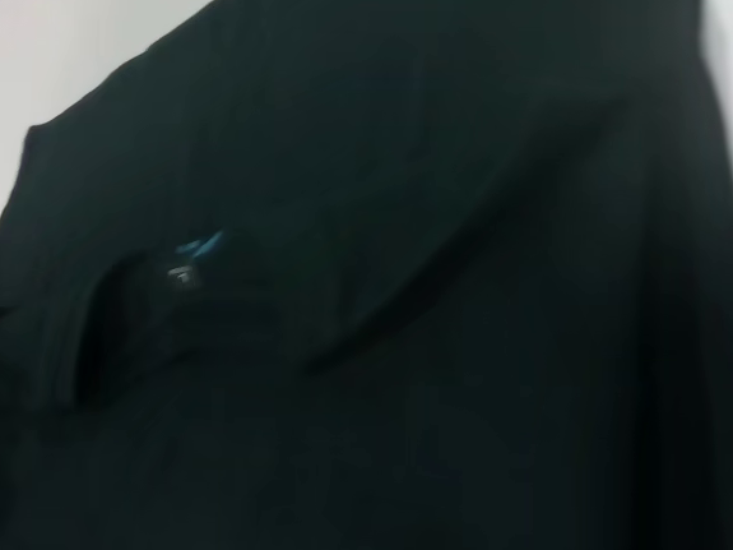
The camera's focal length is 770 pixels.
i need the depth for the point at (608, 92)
26.1 cm
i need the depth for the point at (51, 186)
57.1 cm
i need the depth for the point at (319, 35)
41.4 cm
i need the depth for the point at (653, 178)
23.6 cm
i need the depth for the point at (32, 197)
58.5 cm
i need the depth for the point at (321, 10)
42.1 cm
